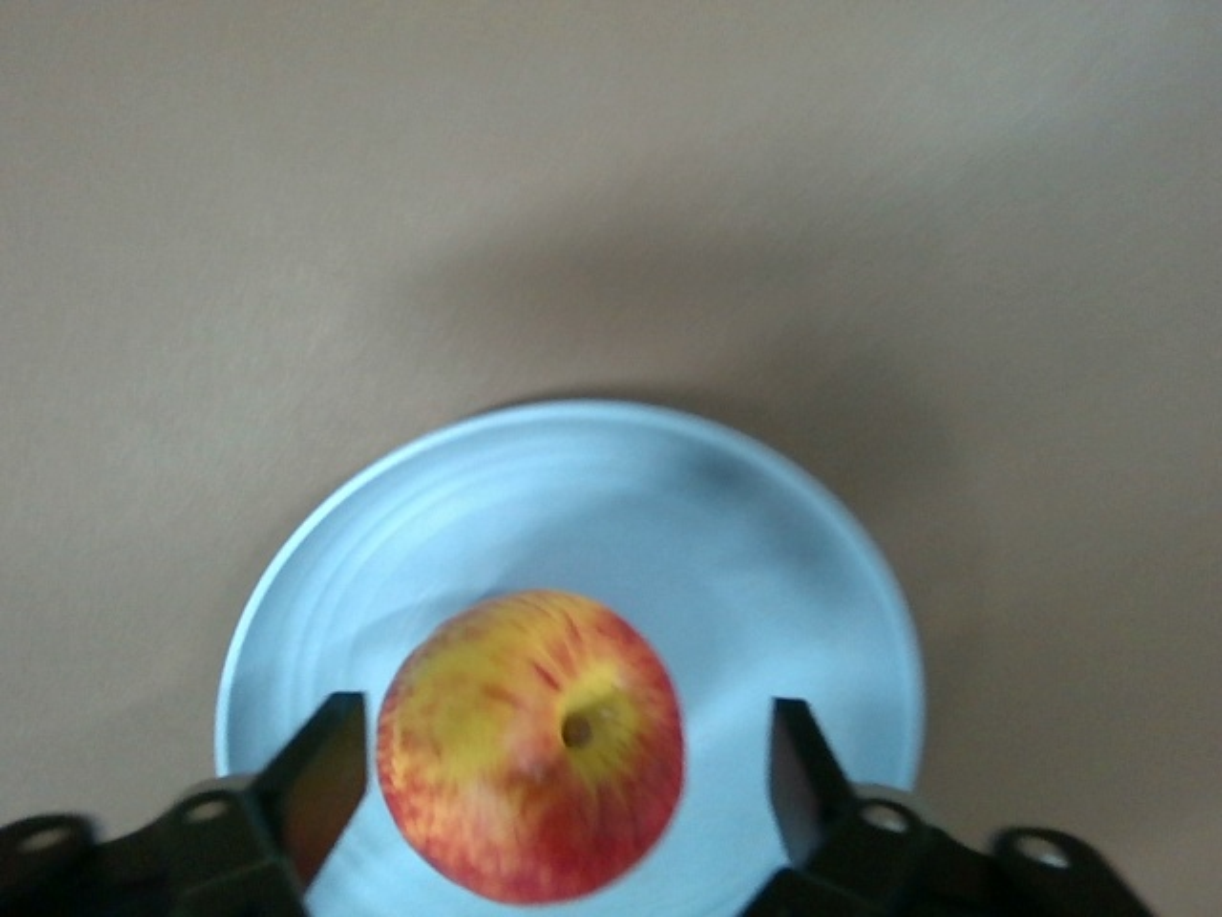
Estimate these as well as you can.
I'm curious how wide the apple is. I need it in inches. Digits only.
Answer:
2.2
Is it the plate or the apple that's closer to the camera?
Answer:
apple
